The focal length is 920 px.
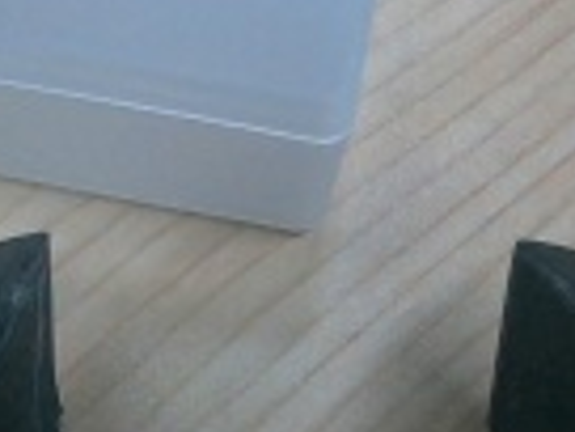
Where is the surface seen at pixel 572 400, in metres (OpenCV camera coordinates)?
(0.025, 0.016, 0.082)

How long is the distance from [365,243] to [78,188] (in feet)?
0.128

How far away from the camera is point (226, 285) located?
0.117 meters

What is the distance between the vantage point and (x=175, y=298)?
11.6 cm

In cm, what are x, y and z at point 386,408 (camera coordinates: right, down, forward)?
(1.2, 2.3, 11.0)

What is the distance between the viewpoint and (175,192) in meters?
0.118

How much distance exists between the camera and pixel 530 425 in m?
0.089

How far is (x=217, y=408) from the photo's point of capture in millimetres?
108

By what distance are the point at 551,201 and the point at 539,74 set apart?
0.074 ft

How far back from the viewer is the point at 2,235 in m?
0.118

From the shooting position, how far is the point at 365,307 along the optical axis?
0.118m

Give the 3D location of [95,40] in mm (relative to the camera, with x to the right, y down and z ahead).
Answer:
(-22, -20, 104)

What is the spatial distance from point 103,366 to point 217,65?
0.038 m

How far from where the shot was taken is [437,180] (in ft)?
0.425

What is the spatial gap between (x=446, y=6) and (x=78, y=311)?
7.5 centimetres

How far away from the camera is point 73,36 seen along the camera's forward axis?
10.5 cm
